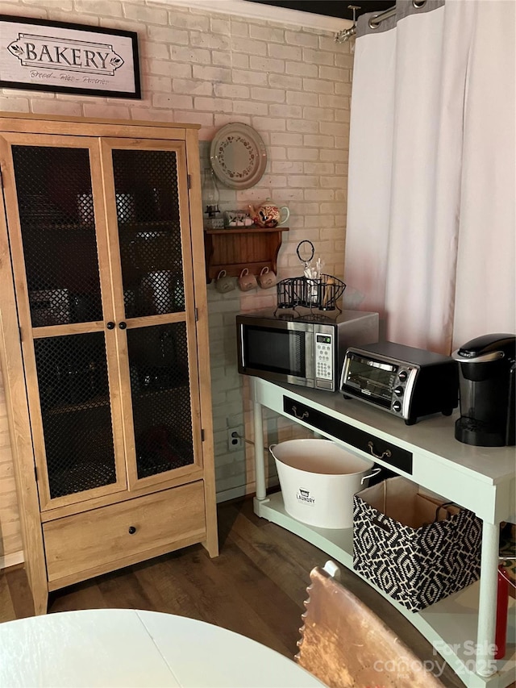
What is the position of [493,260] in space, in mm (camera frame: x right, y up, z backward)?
(934, 333, -2225)

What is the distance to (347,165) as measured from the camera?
10.4ft

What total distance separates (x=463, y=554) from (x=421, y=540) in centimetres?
25

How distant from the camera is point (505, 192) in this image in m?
2.15

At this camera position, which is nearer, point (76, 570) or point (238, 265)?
point (76, 570)

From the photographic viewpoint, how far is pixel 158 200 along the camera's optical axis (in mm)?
2250

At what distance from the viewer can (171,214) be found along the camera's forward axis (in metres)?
2.28

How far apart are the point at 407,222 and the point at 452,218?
0.26 metres

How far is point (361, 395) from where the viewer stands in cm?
217

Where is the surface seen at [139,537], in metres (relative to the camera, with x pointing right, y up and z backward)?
(-0.51, -0.84, -2.42)

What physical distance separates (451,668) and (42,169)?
226 centimetres

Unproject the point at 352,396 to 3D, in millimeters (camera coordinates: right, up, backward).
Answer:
(376, -208, -2223)

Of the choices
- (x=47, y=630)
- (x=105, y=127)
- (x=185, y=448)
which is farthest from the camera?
(x=185, y=448)

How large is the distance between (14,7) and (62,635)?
7.40ft

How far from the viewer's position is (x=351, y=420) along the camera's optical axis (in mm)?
2127

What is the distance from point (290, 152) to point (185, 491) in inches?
71.2

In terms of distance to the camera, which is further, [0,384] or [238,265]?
[238,265]

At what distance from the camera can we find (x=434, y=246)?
8.21 feet

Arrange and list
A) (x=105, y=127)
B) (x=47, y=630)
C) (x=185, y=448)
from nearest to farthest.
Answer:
1. (x=47, y=630)
2. (x=105, y=127)
3. (x=185, y=448)

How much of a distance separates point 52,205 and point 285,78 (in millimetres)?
1483

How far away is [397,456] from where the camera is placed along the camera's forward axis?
195 centimetres

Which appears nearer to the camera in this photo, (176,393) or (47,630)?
(47,630)

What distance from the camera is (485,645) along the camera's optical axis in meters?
1.76
